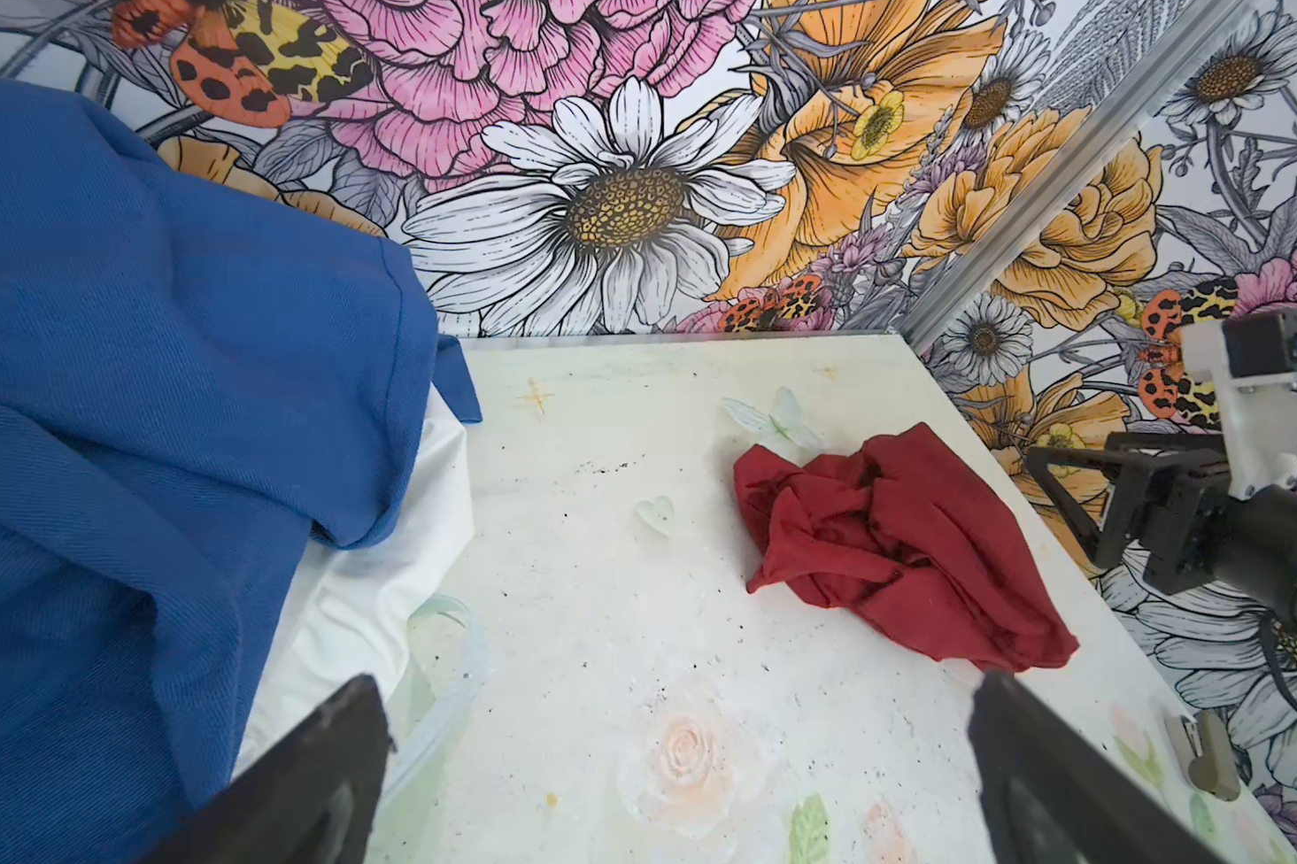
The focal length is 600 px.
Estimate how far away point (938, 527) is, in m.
0.487
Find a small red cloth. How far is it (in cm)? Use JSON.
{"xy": [883, 529], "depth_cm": 49.3}
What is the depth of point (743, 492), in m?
0.512
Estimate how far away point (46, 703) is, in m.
0.211
